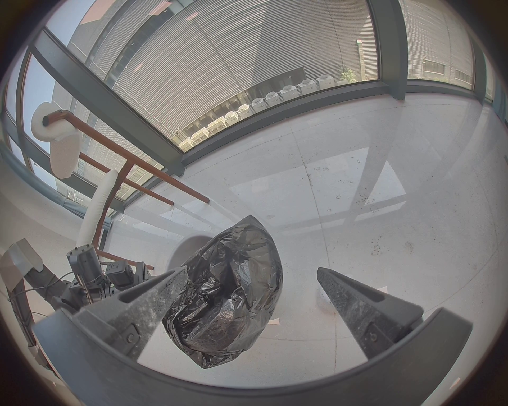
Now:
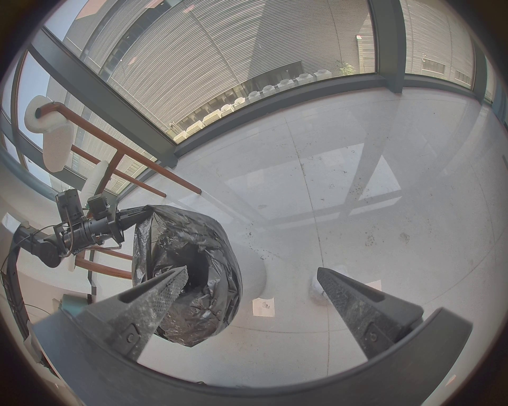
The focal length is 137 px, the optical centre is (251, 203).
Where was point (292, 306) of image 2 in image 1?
[300, 314]
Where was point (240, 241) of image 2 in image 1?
hidden
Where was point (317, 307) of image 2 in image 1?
[325, 314]
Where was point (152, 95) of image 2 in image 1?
[159, 104]
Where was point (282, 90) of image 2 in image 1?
[286, 99]
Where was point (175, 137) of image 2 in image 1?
[180, 144]
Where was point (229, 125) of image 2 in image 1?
[236, 134]
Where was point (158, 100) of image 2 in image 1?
[165, 110]
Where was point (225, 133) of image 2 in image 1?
[231, 142]
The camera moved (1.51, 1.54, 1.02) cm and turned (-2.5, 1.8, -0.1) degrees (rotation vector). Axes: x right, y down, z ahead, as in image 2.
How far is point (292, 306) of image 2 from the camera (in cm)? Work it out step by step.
Match in image 1: (300, 314)
Lens distortion: too large to triangulate
Estimated depth ≈ 30.9 cm
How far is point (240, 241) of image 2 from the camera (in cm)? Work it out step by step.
Match in image 1: hidden, so can't triangulate
Estimated depth ≈ 45.2 cm
